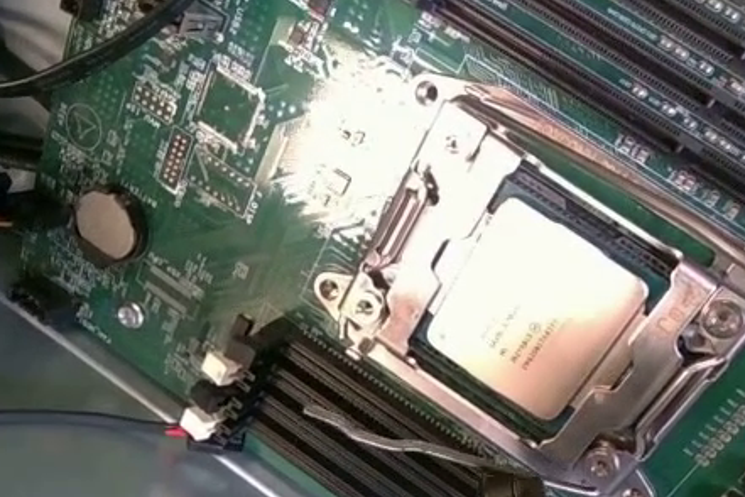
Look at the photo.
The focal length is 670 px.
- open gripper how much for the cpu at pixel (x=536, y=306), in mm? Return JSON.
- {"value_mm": 38}
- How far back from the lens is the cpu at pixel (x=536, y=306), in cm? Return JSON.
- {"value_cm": 15.1}
